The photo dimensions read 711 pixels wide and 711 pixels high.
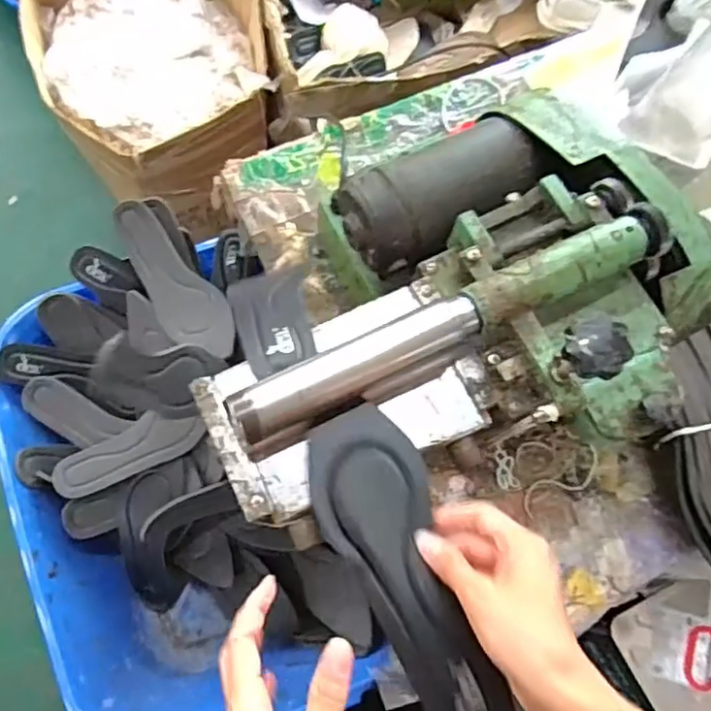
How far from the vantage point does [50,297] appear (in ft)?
2.581

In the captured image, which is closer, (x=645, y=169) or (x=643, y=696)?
(x=645, y=169)

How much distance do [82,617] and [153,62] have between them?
0.948 m

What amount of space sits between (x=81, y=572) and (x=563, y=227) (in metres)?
0.665

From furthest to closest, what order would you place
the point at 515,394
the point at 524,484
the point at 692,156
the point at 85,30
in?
the point at 85,30 → the point at 692,156 → the point at 524,484 → the point at 515,394

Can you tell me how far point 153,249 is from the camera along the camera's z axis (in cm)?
79.0

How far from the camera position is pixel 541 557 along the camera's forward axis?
1.312ft

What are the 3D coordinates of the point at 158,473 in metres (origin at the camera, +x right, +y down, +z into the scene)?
(-0.240, 0.143, 0.757)

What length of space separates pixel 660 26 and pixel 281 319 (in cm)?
63.2

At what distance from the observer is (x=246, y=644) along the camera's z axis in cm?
36.2

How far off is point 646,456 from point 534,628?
1.327ft

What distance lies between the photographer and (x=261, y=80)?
1.159 meters

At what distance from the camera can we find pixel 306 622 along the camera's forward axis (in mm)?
825

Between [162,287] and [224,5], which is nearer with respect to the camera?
[162,287]

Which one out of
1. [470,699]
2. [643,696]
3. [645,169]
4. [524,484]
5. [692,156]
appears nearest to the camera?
[470,699]

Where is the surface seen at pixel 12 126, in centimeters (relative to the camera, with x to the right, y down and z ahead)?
(-83.6, -55.4, 149.8)

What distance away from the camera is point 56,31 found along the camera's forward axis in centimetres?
115.2

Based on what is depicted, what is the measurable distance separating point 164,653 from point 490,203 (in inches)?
26.38

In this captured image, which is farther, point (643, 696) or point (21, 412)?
point (643, 696)

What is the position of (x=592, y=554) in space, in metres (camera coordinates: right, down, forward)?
(0.229, 0.198, 0.678)

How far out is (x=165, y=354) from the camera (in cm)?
66.9

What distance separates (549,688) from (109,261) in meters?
0.684

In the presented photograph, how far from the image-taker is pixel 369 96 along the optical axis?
3.422 ft
